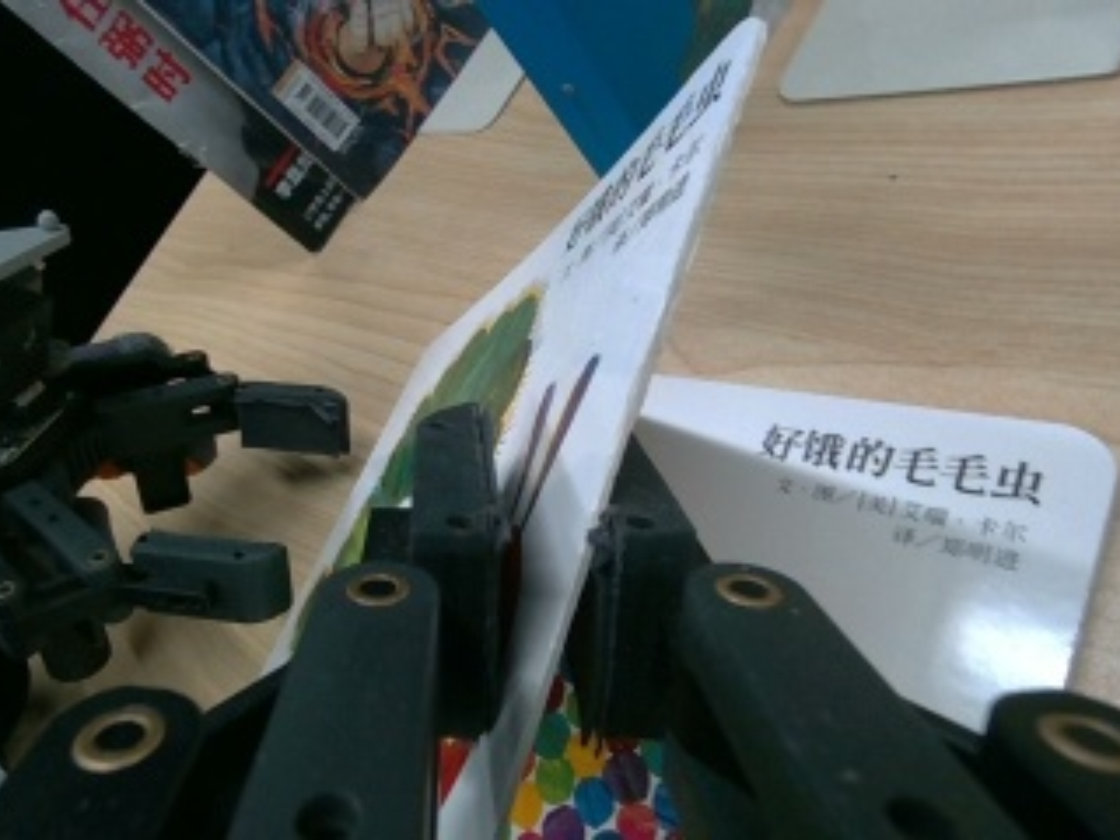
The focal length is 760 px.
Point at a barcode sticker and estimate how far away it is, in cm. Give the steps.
Pixel: (306, 96)
Endpoints: (286, 75), (348, 136)
Size in pixels = √((348 - 286)² + (136 - 75)²) = 87 px
Physical size ≈ 3.8 cm
Depth = focal length · physical size / size in pixels = 760 · 3.8 / 87 = 33.2 cm
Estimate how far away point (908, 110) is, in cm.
20.1
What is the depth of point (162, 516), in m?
0.350
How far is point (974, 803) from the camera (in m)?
0.046
